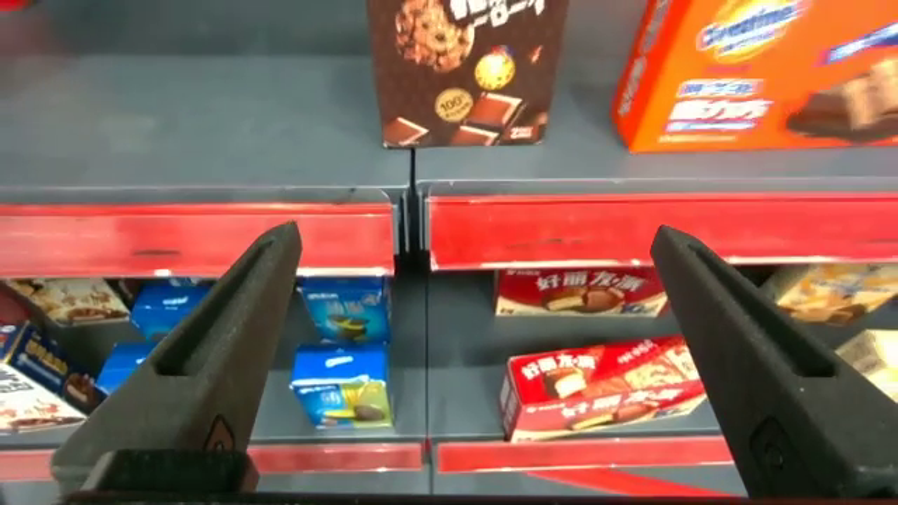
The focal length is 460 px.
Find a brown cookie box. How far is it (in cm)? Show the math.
Location: (467, 70)
Endpoints: (373, 74), (556, 74)
Span in pixels = 556 - 373 = 183 px
Physical span ≈ 9.1 cm
Depth = focal length × physical span / span in pixels = 460 × 9.1 / 183 = 22.9 cm
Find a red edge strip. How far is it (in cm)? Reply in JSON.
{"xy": [197, 230], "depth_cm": 24.1}
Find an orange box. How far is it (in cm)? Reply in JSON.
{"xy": [766, 70], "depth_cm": 22.2}
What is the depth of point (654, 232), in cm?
24.8
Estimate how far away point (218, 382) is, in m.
0.08
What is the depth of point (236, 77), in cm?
31.0
